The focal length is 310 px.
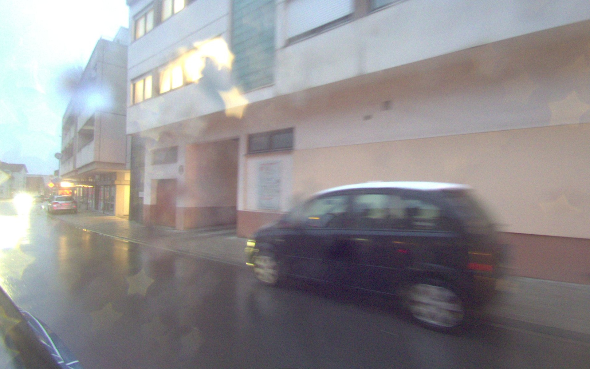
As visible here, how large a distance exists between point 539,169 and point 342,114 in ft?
14.0

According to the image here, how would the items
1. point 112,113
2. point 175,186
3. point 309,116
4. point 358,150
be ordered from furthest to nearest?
point 112,113 > point 175,186 > point 309,116 > point 358,150

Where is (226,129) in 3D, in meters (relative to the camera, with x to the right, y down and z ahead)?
(-2.30, -1.88, 11.04)

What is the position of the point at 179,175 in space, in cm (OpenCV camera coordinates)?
(-467, -31, 1294)

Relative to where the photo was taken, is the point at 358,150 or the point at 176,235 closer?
the point at 358,150

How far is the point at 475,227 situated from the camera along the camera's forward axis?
323cm

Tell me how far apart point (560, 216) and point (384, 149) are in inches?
132

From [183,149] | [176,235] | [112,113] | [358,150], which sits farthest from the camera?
[112,113]

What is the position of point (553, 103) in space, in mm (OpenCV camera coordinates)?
(4521, -1334, 5265)

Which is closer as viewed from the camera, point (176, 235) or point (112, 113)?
point (176, 235)

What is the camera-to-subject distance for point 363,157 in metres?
7.51

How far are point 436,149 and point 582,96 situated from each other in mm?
2342

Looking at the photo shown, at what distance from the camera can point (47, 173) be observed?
4654 cm

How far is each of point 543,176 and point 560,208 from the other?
0.57 meters

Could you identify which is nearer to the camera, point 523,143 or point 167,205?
point 523,143

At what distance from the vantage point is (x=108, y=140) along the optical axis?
19201 millimetres

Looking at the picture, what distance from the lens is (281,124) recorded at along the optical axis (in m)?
9.31

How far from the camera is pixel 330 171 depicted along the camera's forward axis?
812 cm

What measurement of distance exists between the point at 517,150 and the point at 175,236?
10.4m

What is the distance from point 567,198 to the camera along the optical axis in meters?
5.10

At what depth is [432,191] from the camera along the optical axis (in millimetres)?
3640

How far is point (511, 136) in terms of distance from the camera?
18.4 feet

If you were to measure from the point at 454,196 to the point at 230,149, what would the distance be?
12.1 metres
